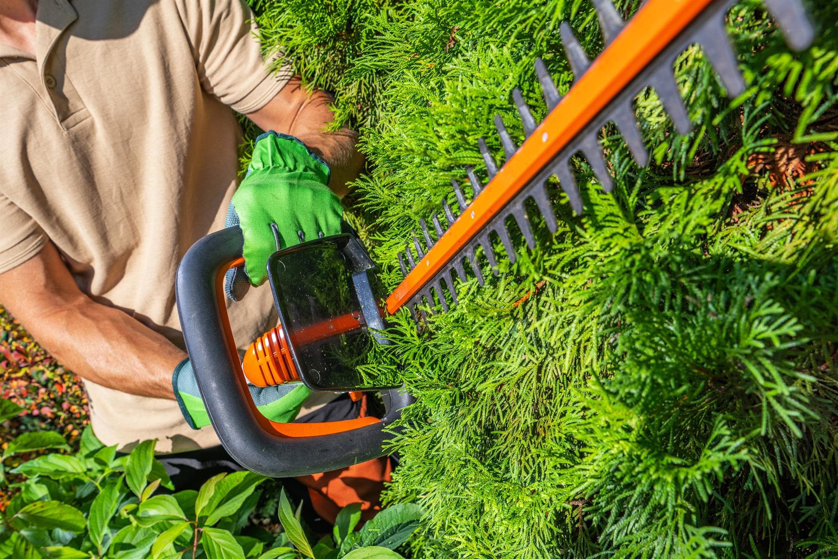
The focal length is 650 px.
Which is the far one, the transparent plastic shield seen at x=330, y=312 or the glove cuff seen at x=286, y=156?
the glove cuff
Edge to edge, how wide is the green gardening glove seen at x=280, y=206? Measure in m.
approximately 0.110 meters
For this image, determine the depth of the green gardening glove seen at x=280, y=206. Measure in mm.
approximately 629 millimeters
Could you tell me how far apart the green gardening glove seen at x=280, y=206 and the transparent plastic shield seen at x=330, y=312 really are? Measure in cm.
approximately 12.6 centimeters
